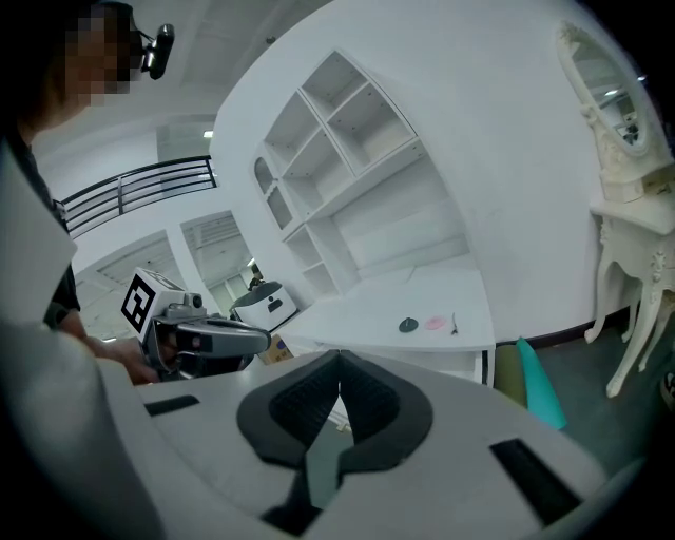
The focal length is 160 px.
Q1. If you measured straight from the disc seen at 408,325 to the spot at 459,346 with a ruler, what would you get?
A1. Best guess: 6.0 inches.

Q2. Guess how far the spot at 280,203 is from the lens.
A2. It's about 37.6 inches away.

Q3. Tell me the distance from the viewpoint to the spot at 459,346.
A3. 10.5 inches, roughly.

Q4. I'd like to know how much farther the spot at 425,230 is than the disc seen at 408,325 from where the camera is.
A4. Around 13.4 inches deeper.

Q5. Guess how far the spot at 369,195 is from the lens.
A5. I'd say 33.7 inches.

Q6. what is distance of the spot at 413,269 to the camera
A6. 31.6 inches from the camera.

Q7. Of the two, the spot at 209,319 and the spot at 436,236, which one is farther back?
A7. My answer is the spot at 436,236.

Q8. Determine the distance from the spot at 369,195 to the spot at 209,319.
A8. It's about 35.8 inches.

